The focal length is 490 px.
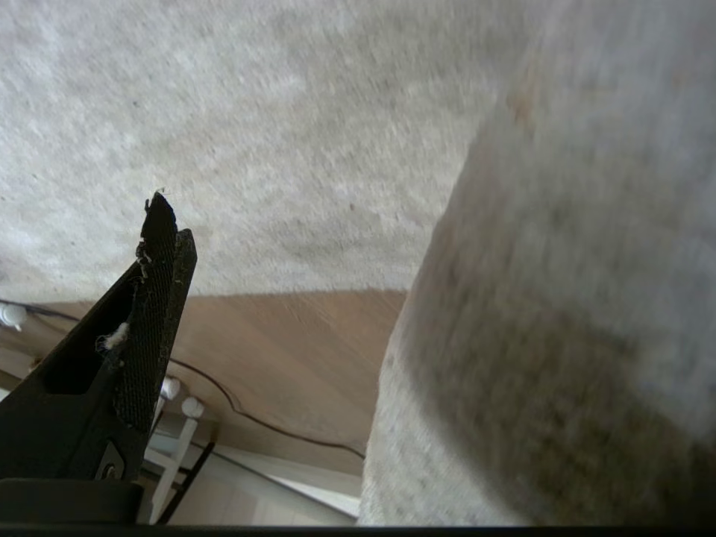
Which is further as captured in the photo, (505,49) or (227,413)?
(227,413)

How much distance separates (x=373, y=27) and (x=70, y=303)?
2.393 ft

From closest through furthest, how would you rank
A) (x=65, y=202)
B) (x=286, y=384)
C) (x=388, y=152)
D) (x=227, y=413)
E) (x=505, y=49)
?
1. (x=505, y=49)
2. (x=388, y=152)
3. (x=65, y=202)
4. (x=286, y=384)
5. (x=227, y=413)

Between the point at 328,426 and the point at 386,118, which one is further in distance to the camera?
the point at 328,426

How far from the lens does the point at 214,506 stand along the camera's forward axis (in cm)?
171.4

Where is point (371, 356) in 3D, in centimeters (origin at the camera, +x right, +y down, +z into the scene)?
(1.6, 10.7, 59.3)

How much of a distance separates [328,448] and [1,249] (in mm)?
773

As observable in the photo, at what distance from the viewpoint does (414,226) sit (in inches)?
14.11

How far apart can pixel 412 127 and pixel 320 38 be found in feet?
0.229

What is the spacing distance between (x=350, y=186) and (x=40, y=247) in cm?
47.6

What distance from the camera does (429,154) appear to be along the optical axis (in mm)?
295

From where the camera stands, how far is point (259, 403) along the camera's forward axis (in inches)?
37.21

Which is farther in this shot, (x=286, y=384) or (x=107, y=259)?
(x=286, y=384)

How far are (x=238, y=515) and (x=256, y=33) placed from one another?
6.147 feet

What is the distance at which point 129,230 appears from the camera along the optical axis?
0.492 m

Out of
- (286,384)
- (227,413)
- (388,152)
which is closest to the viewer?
(388,152)

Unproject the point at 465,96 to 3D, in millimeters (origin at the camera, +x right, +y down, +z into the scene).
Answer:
(55, -89, 256)

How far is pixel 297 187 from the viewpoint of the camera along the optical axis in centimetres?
35.7

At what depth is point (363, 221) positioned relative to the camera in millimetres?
370

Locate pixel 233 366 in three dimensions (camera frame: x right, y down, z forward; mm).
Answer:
(-207, 162, 795)

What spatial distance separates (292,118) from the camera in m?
0.303

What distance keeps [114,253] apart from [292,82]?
14.71 inches

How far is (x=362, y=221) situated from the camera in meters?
0.370
